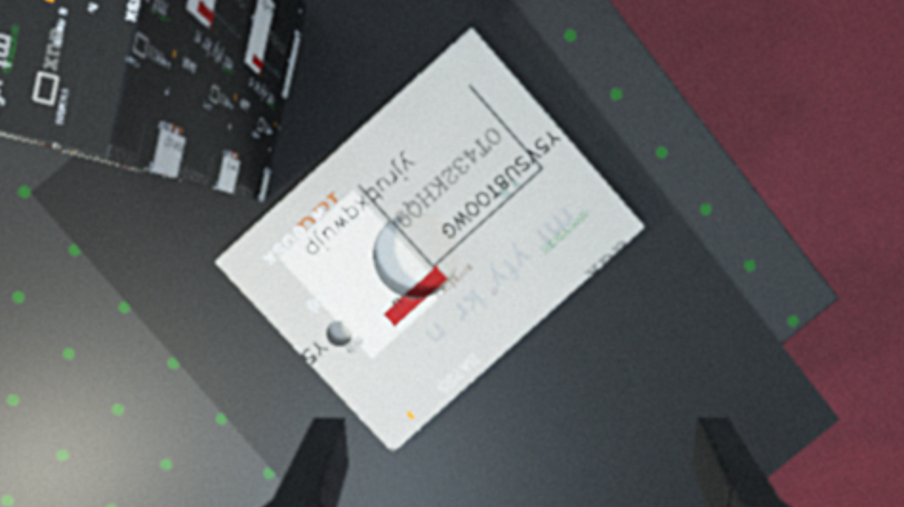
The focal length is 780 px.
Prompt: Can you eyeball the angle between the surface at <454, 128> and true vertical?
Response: 90 degrees

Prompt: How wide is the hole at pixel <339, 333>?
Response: 15 mm

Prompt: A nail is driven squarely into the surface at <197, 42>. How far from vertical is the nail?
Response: 90 degrees

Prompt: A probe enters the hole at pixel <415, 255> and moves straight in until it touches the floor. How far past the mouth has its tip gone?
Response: 12 mm

